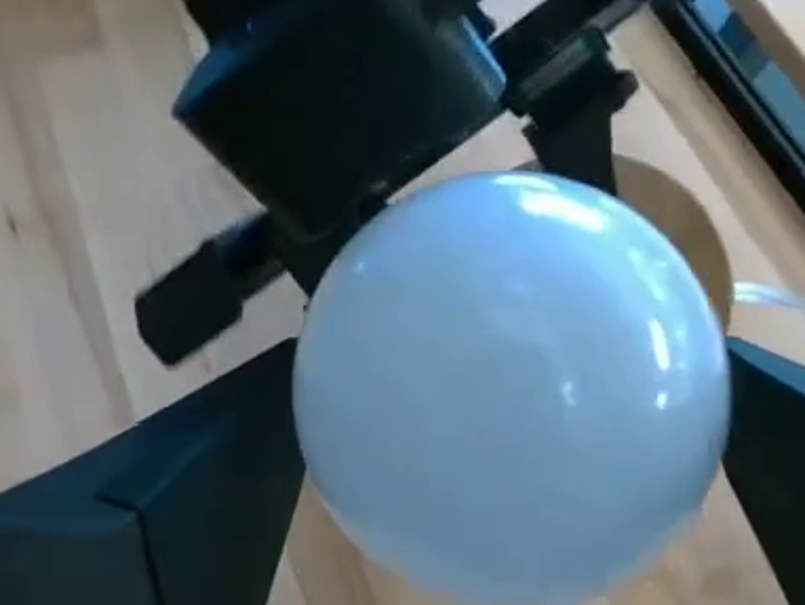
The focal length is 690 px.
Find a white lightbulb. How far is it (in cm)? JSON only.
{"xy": [515, 393], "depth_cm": 8.1}
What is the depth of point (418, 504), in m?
0.08
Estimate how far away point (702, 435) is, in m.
0.09
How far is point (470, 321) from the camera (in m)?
0.08
